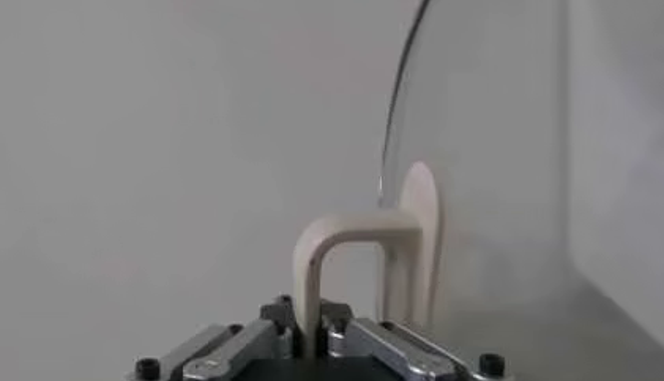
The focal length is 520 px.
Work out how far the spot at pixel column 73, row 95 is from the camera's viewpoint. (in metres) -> Maybe 0.617 m.
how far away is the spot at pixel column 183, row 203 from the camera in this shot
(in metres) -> 0.658 m.
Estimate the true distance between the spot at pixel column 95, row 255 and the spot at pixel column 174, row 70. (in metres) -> The distance is about 0.281 m.
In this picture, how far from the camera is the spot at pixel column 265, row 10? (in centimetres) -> Maybe 58.8 cm.
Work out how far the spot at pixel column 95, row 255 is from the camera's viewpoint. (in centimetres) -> About 68.1 cm from the camera.
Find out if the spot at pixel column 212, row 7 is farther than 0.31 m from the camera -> yes
